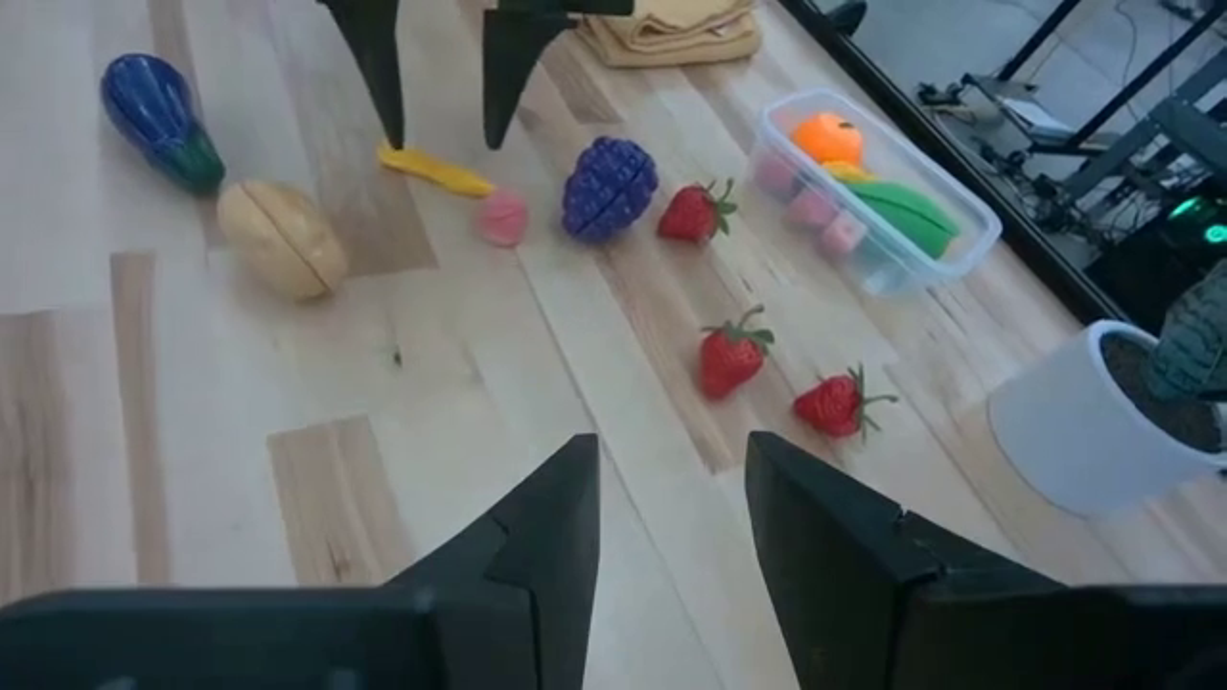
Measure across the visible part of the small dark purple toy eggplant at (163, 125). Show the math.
True span ≈ 3.4 cm
Opposite edges: (140, 149), (190, 99)
Span in the image = √((190 − 140)² + (149 − 99)²) = 71 px
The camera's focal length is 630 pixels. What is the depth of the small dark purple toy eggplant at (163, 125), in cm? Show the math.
Depth = focal length × true span ÷ span in the image = 630 × 3.4 ÷ 71 = 30.2 cm
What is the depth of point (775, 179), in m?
0.436
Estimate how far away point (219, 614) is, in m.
0.035
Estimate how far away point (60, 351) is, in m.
0.234
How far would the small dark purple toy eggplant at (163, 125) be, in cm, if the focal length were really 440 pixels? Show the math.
Depth = focal length × true span ÷ span in the image = 440 × 3.4 ÷ 71 = 21.1 cm
